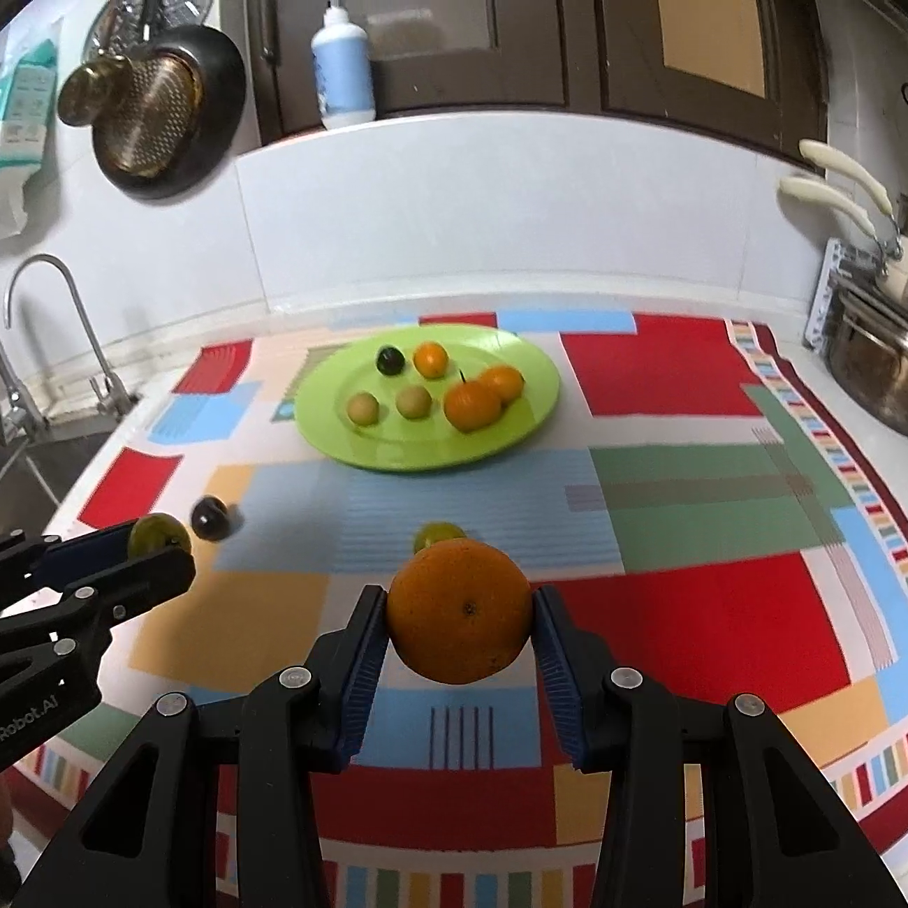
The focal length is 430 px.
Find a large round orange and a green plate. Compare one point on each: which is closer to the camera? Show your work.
Large round orange: pixel (459, 603), depth ≈ 10.1 cm
Green plate: pixel (401, 445), depth ≈ 30.5 cm
Compare the depths: 10.1 < 30.5
Closer: large round orange
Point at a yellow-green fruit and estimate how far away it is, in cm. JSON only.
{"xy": [156, 531], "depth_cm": 13.3}
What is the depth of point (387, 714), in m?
0.175
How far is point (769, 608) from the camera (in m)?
0.192
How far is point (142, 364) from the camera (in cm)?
47.9
